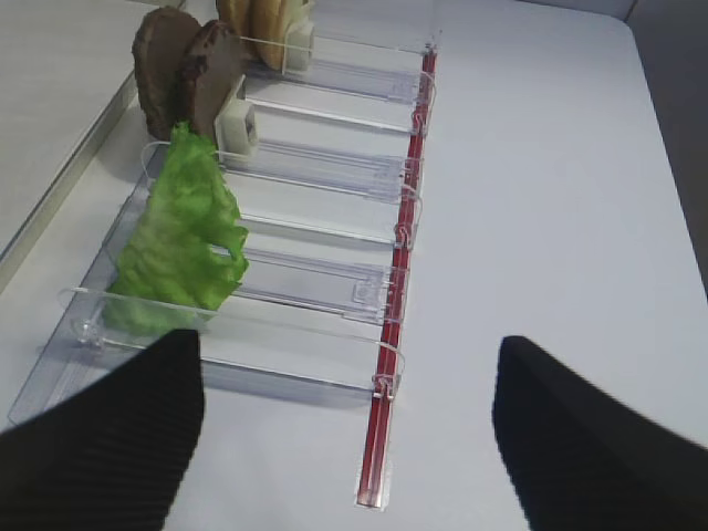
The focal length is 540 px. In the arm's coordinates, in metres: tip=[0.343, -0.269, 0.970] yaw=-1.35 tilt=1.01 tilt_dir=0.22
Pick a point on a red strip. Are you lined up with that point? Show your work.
Red strip: at (387, 364)
Going straight down, the gripper lands at: (348, 513)
Offset right in the image ≈ 0.022 m
Offset up in the image ≈ 0.078 m
Image right, in the arm's axes = (cos(yaw), sin(yaw)) = (cos(-1.35), sin(-1.35)) = (0.219, -0.976)
Image up, in the arm's axes = (-sin(yaw), cos(yaw)) = (0.976, 0.219)
Move = offset right × image right + offset up × image up = 0.022 × (0.219, -0.976) + 0.078 × (0.976, 0.219) = (0.081, -0.004) m
New position = tip + move = (0.343, -0.269) + (0.081, -0.004) = (0.424, -0.273) m
Distance to move = √(0.081² + (-0.004)²) = 0.081 m
Lined up (within 0.02 m)? 0.081 ≥ 0.02, so no
